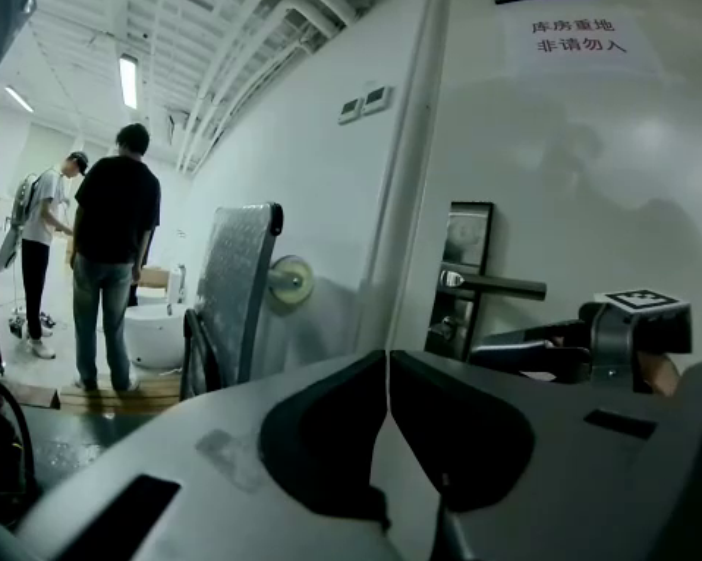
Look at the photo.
Estimate depth: the surface at column 510, row 353. Measure in cm. No need to be exact. Digits only.
=> 16
From the camera, how far is the surface at column 270, row 116 (cm)? No need to be exact. Digits only.
=> 115
Judging by depth only, is the surface at column 542, row 265 nearer to the viewer than the surface at column 386, row 98?
=> Yes
